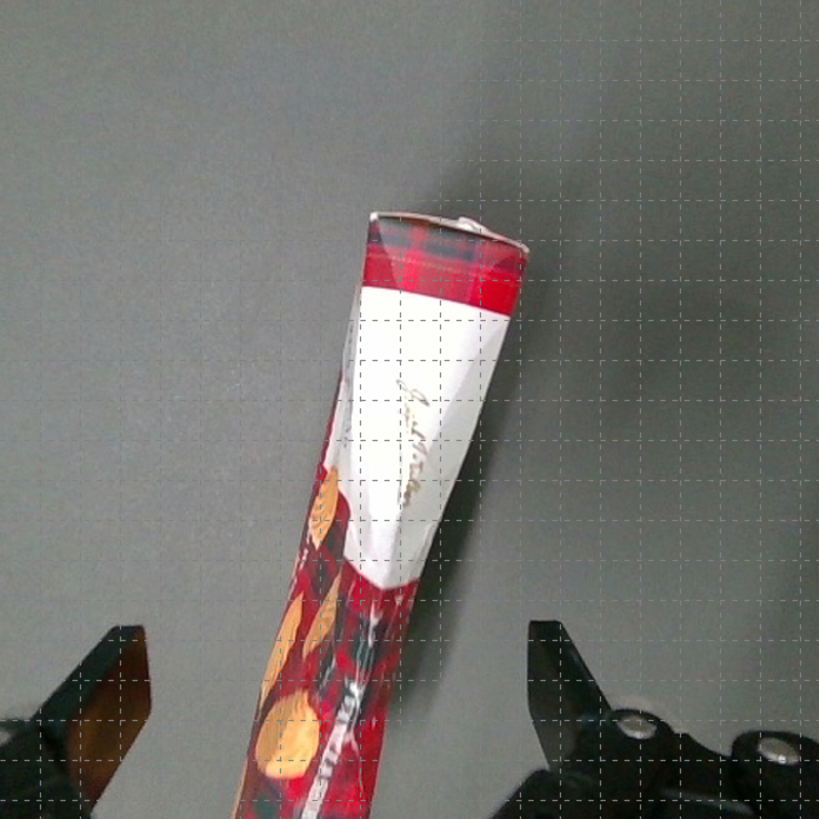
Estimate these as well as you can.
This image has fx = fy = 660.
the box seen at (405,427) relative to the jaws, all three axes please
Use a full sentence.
Expressed in the hand's own frame, the displacement to the box seen at (405,427) is 0.7 in right, 2.0 in up and 0.1 in forward.
